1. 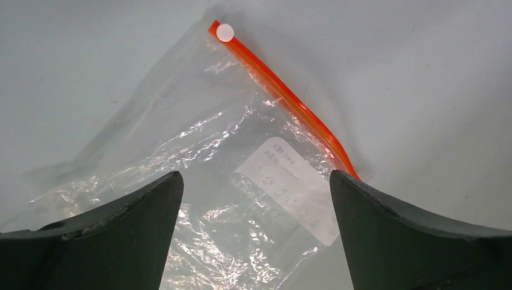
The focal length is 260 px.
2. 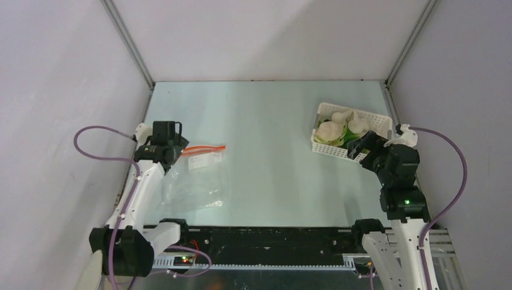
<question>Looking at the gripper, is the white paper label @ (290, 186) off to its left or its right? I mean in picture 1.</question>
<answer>Right</answer>
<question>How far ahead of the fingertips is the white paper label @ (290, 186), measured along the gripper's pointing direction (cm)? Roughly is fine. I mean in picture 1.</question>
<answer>Approximately 8cm</answer>
